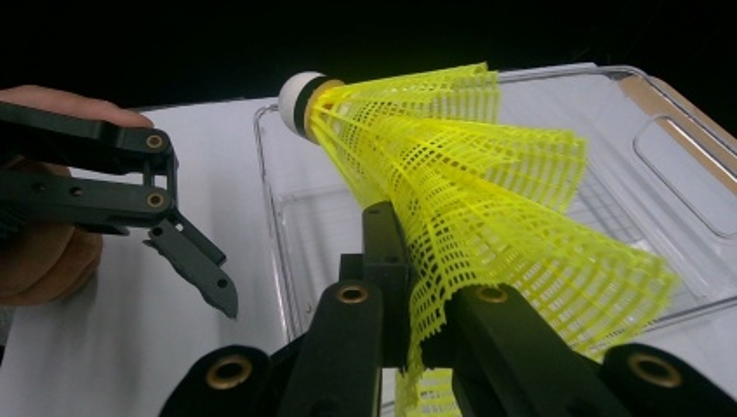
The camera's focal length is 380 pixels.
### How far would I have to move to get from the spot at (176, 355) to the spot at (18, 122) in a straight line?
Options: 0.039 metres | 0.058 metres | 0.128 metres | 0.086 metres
0.128 metres

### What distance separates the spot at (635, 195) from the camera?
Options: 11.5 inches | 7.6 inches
11.5 inches

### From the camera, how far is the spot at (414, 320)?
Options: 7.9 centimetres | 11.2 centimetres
7.9 centimetres

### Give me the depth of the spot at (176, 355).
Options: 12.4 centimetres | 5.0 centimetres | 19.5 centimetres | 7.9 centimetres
19.5 centimetres

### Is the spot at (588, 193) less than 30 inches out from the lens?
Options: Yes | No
Yes

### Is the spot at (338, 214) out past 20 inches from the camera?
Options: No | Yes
No

